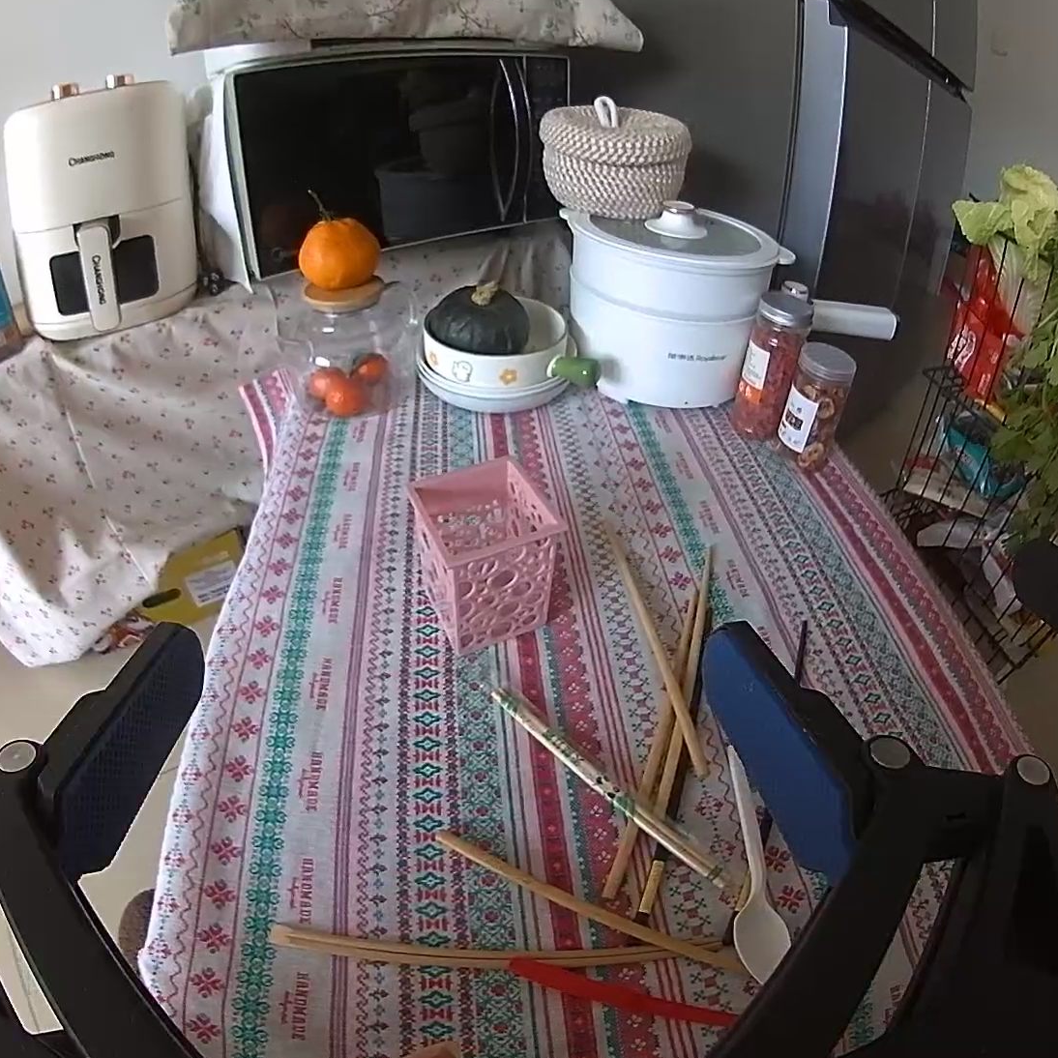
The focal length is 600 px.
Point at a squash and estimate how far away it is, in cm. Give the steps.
Position in the image: (479, 316)
Opposite edges: (426, 319), (528, 319)
Apparent span = 528 - 426 = 102 px
Physical span ≈ 10.7 cm
Distance from the camera = focal length * physical span / apparent span = 600 * 10.7 / 102 = 62.9 cm
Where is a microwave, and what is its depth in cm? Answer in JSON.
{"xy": [420, 141], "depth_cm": 65.5}
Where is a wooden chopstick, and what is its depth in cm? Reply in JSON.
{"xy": [646, 622], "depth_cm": 39.7}
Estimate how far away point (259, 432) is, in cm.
72.4
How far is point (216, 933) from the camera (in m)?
0.224
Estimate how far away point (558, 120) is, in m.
0.566
